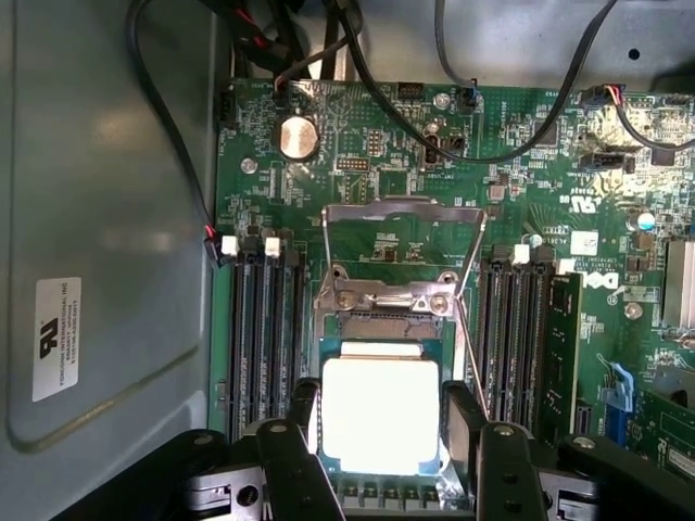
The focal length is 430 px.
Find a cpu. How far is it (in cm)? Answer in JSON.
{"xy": [381, 418], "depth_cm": 14.5}
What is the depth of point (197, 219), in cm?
19.9
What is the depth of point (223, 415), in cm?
22.0
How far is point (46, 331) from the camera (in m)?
0.105
